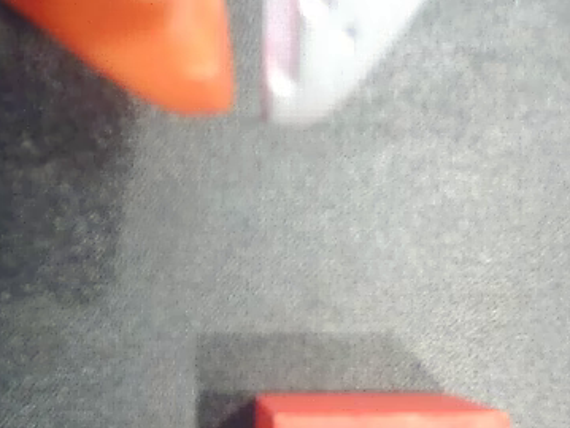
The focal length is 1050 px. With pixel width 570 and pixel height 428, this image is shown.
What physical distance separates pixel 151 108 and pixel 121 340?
0.022 meters

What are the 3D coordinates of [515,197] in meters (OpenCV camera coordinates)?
(0.023, -0.002, 0.104)

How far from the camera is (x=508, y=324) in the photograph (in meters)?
0.102

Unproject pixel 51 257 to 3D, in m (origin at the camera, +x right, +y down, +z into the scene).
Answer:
(-0.021, 0.004, 0.095)

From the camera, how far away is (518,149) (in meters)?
0.105

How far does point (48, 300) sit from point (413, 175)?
37 mm

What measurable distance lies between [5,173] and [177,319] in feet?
0.069

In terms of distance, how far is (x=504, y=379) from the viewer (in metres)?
0.102

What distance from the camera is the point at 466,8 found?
105 millimetres

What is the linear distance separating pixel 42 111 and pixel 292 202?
25 mm

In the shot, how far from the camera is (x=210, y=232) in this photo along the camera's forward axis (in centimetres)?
9.8

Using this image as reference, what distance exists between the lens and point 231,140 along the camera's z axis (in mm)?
100

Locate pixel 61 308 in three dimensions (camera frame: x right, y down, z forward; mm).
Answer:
(-21, 9, 95)

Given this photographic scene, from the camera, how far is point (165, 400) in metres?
0.095

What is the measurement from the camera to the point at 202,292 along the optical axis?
0.097 meters

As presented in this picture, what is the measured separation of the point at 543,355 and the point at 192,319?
0.035m

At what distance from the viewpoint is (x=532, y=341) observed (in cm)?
10.2
